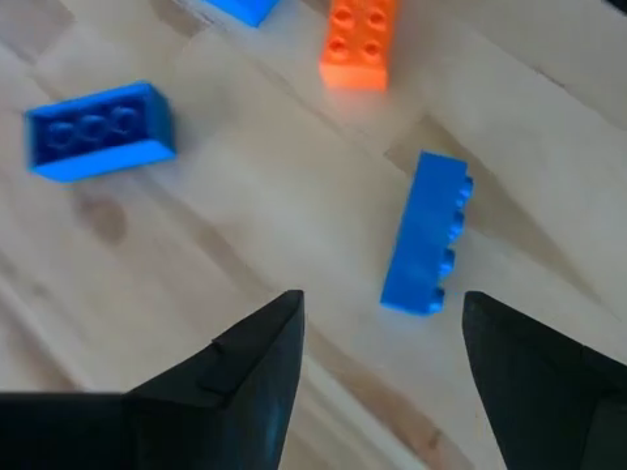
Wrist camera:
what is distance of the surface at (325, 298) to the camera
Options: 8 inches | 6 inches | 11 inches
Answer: 8 inches
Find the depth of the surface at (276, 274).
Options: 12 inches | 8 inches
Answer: 8 inches
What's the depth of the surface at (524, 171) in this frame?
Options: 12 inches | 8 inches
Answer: 8 inches
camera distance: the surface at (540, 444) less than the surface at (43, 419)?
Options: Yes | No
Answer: No
